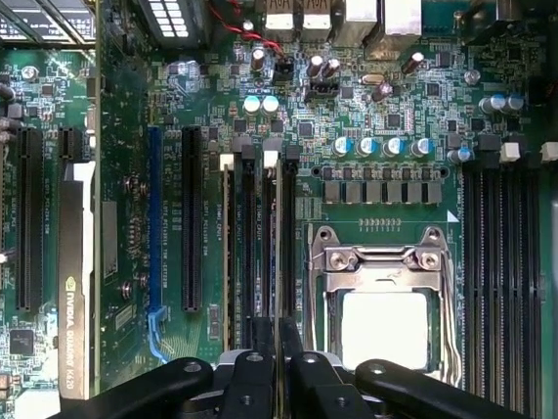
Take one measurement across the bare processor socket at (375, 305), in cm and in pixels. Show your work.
Actual size ≈ 6.7 cm
Endpoints: (323, 305), (453, 305)
Size in the image = 453 - 323 = 130 px
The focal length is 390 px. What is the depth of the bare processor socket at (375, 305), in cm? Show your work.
Depth = focal length * actual size / size in the image = 390 * 6.7 / 130 = 20.1 cm
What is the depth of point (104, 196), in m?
0.13
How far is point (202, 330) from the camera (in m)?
0.20
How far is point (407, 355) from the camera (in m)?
0.19
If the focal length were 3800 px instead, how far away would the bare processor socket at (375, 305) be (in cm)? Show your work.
Depth = focal length * actual size / size in the image = 3800 * 6.7 / 130 = 195.8 cm
